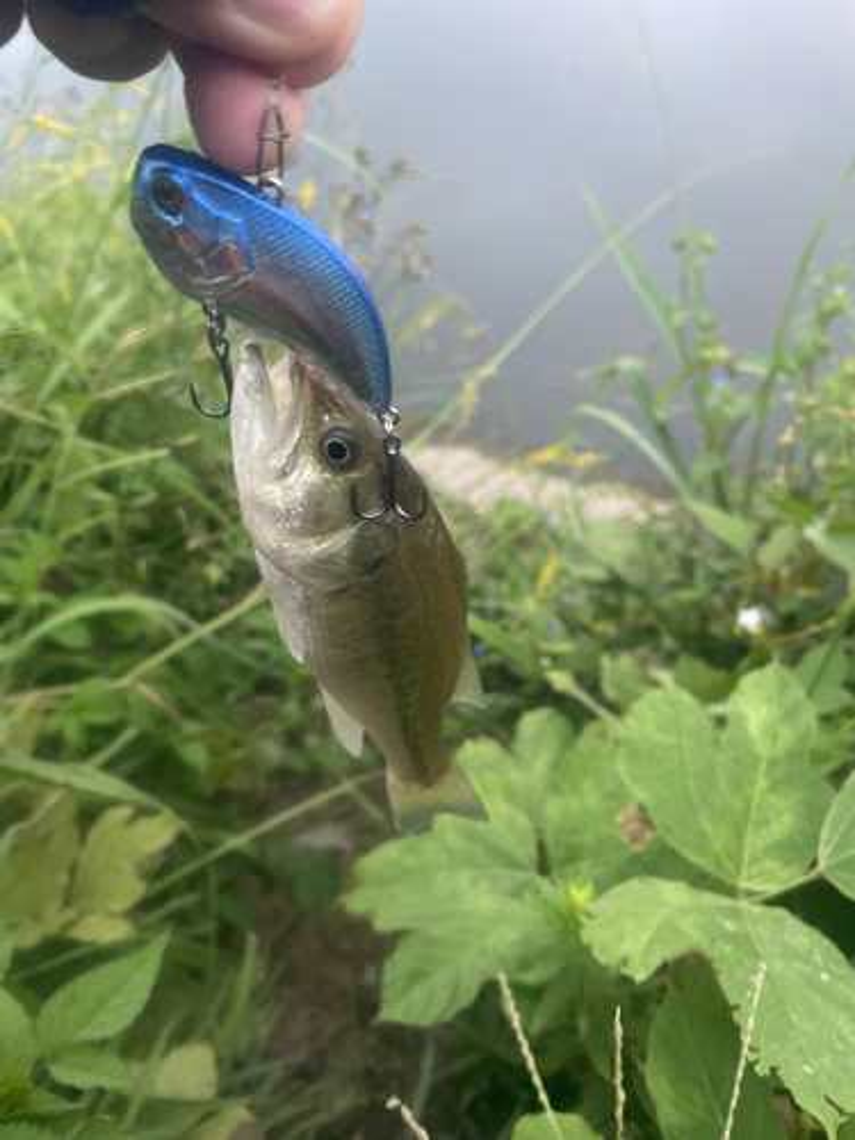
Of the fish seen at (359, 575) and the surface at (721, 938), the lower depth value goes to the fish seen at (359, 575).
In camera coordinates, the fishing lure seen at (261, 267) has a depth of 15.2cm.
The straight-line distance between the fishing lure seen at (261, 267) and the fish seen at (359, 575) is 6.5cm.
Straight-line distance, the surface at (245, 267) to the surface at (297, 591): 6.8cm.
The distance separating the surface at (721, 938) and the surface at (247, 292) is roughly 19.4cm.
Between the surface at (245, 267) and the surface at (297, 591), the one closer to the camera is the surface at (245, 267).
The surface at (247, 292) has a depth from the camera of 15.4cm.
